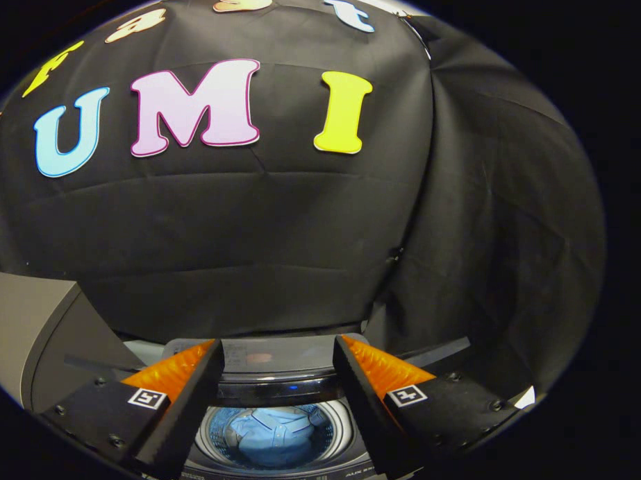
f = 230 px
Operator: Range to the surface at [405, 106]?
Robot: Roughly 59.4 cm
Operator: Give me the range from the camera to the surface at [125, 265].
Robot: Roughly 54.3 cm
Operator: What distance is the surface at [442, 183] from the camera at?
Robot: Roughly 67.6 cm
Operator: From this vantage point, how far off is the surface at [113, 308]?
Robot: Roughly 58.8 cm
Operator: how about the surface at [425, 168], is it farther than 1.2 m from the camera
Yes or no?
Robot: No
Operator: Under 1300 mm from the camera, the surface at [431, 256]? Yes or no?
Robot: Yes
